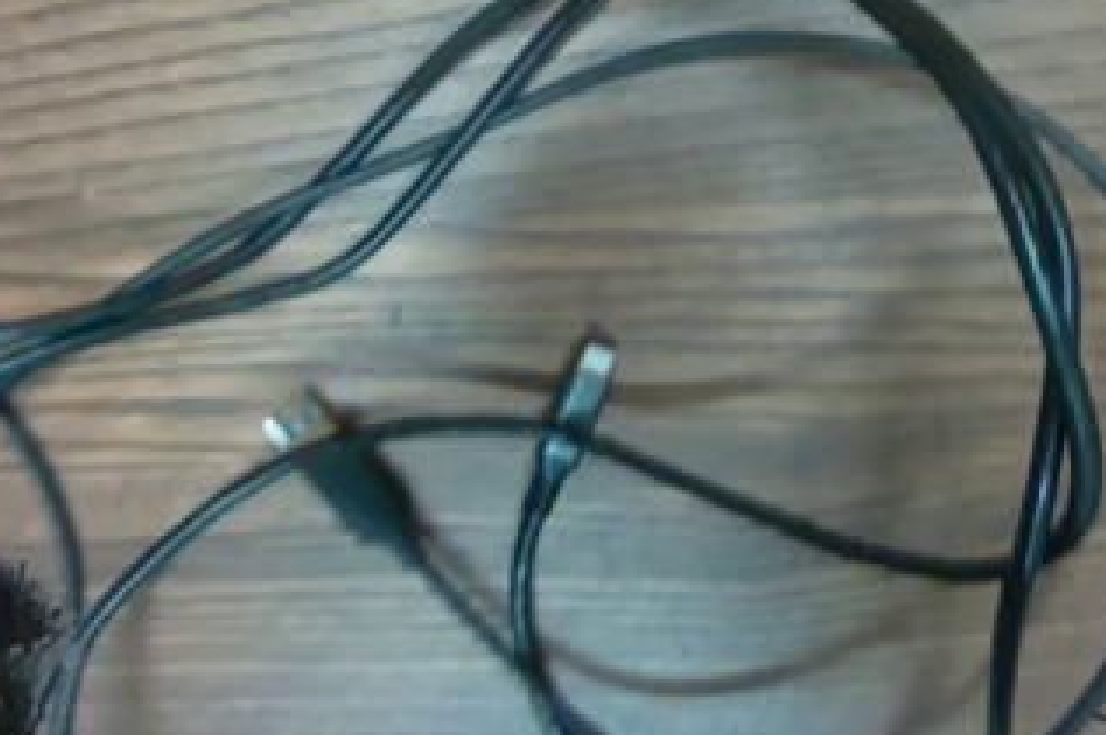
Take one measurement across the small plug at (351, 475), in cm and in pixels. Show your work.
Actual size ≈ 4.6 cm
Edges: (292, 409), (421, 552)
Apparent size = √((421 − 292)² + (552 − 409)²) = 193 px
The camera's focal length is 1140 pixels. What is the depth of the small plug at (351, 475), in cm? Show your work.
Depth = focal length × actual size ÷ apparent size = 1140 × 4.6 ÷ 193 = 27.2 cm
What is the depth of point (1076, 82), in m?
0.26
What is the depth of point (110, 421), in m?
0.28
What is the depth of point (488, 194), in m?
0.27
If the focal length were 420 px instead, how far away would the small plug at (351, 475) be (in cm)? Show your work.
Depth = focal length × actual size ÷ apparent size = 420 × 4.6 ÷ 193 = 10.0 cm
